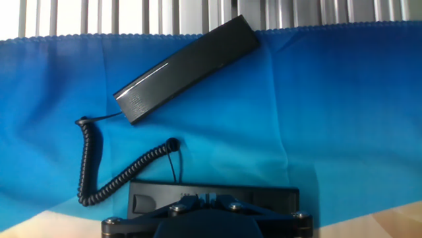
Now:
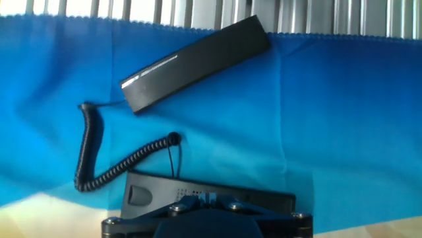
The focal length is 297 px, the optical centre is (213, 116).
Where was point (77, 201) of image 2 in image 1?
[81, 216]
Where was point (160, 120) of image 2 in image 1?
[157, 126]
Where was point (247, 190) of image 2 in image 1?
[251, 189]
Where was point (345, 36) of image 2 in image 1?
[333, 25]
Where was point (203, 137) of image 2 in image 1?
[202, 139]
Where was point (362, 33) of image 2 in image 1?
[351, 21]
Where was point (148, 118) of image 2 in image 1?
[145, 126]
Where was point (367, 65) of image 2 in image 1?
[358, 51]
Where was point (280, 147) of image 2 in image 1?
[278, 142]
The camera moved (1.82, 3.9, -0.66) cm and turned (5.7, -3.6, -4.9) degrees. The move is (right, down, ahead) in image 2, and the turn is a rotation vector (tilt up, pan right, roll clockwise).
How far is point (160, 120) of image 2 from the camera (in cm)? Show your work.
In image 1: (157, 126)
Lens distortion: small
With the camera's turn undone = (157, 126) rotated by (-5.7, 3.6, 4.9) degrees = (174, 151)
Parallax in y = 151 − 120 = 31 px
Pixels from centre = 151 − 116 = 35 px
Depth = (focal length × move down − pixels from centre × move ahead) / parallax = (297 × 3.9 − 35 × (-0.66)) / 31 = (1158.3 − (-23.1)) / 31 = 1181.4 / 31 = 38.1 cm
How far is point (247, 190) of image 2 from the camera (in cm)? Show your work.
In image 1: (251, 189)
Lens distortion: small
With the camera's turn undone = (251, 189) rotated by (-5.7, 3.6, 4.9) degrees = (264, 226)
Parallax in y = 226 − 190 = 36 px
Pixels from centre = 226 − 116 = 110 px
Depth = (focal length × move down − pixels from centre × move ahead) / parallax = (297 × 3.9 − 110 × (-0.66)) / 36 = (1158.3 − (-72.6)) / 36 = 1230.9 / 36 = 34.2 cm
